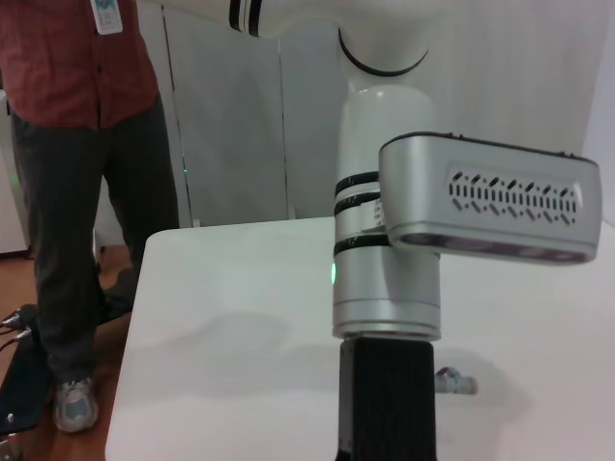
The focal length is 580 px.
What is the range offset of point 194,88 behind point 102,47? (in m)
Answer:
0.69 m
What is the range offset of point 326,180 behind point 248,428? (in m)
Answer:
1.53 m
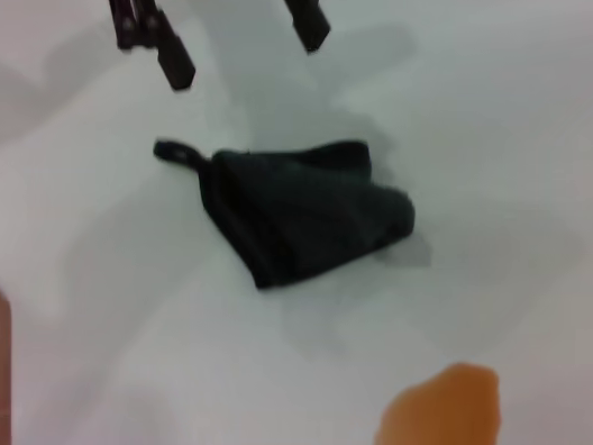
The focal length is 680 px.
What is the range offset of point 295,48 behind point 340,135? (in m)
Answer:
0.07 m
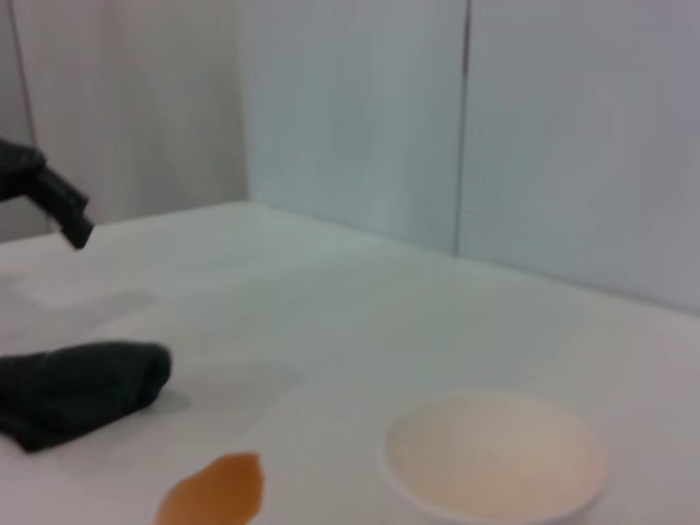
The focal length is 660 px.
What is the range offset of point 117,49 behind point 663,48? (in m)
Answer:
0.98 m
